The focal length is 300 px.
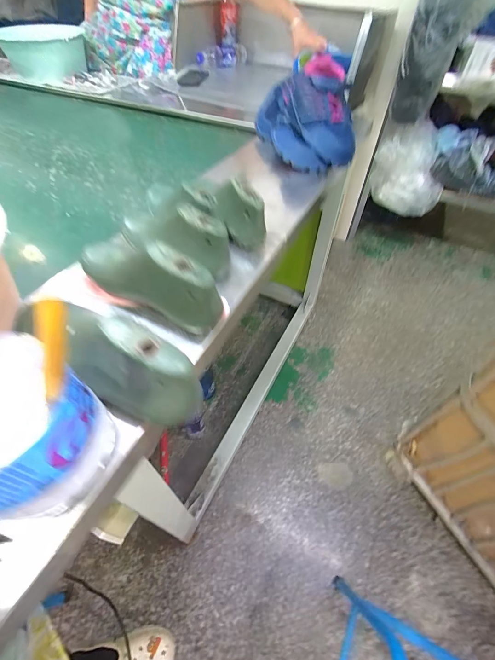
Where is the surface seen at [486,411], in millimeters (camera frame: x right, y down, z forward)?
(447, 152, 554)

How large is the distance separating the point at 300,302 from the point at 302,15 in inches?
39.82

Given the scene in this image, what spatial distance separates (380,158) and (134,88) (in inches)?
41.75

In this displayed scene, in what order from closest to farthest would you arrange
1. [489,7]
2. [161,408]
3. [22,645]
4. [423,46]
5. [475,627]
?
[161,408], [22,645], [475,627], [423,46], [489,7]

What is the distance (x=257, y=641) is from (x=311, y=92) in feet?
3.943

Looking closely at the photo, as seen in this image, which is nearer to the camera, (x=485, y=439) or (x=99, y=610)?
(x=485, y=439)

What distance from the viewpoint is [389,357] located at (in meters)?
1.229

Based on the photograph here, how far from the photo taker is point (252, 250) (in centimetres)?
45.0

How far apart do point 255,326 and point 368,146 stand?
99.5 cm

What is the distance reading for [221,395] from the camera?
1.083 metres

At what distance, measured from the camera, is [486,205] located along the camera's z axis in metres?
1.345

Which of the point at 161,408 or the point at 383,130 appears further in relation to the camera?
the point at 383,130

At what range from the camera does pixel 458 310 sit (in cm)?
139.3

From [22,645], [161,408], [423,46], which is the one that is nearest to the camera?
[161,408]

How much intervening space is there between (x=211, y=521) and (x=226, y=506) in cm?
5.5

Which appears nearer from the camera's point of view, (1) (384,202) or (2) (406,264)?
(1) (384,202)

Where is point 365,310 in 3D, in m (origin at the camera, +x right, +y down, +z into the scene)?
(0.548, -0.091, 1.379)

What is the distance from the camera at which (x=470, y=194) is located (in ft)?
4.343

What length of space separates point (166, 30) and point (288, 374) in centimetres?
137.6

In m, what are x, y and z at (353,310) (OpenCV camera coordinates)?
(0.497, -0.091, 1.381)

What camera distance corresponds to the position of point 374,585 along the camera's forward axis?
2.465 feet

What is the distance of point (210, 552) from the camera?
78.8cm

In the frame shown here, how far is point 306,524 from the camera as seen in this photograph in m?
0.833
